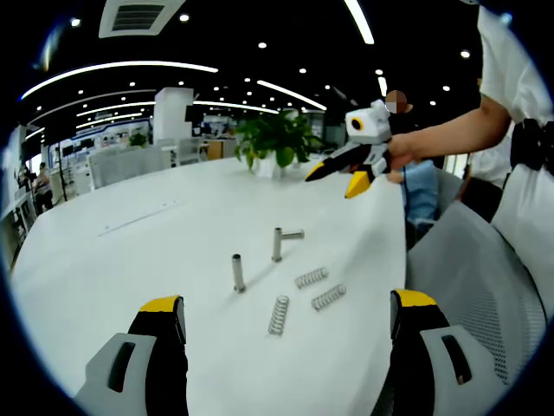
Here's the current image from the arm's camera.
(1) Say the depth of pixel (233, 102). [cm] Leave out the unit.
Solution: 520.8
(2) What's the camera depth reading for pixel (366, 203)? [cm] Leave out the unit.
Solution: 59.5
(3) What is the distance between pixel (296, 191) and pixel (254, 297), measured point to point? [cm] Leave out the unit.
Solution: 47.7
